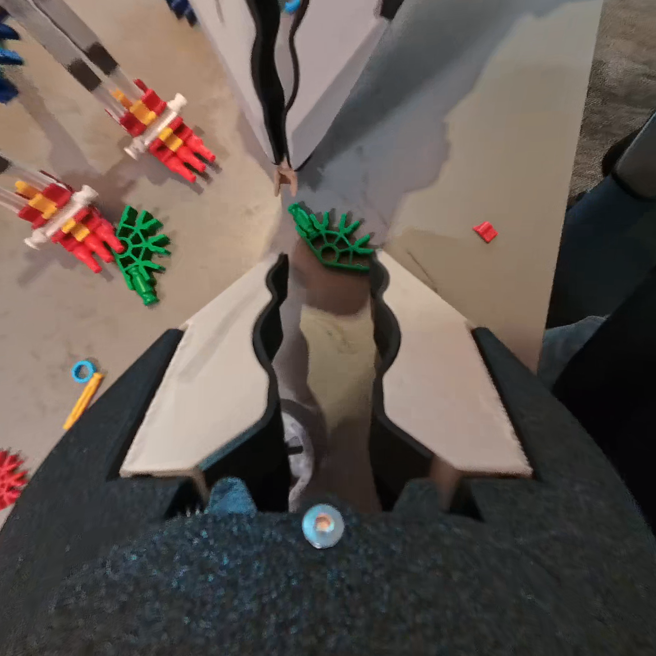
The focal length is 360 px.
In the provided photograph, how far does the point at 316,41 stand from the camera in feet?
0.310

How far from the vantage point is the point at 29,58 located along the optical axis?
165 millimetres

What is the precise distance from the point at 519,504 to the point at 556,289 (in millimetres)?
644

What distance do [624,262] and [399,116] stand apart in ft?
1.972

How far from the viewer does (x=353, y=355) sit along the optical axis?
158mm

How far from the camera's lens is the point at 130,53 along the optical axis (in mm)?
164

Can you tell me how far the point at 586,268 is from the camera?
576mm

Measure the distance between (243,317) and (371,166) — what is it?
0.103 metres

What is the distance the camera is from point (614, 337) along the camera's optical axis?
16.7 centimetres

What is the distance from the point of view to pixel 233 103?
0.161 metres

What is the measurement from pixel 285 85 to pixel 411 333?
0.496 ft

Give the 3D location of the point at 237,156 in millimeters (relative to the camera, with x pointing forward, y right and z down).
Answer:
(161, -42, -80)

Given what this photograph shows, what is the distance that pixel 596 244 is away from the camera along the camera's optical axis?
571mm

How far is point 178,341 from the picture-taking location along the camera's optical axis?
3.56 inches

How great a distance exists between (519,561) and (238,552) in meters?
0.037

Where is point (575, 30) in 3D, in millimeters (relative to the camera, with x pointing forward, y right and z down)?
(156, 116, -140)

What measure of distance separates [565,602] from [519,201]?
0.151 m

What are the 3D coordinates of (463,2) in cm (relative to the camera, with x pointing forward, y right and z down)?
(15.8, 6.5, -15.6)
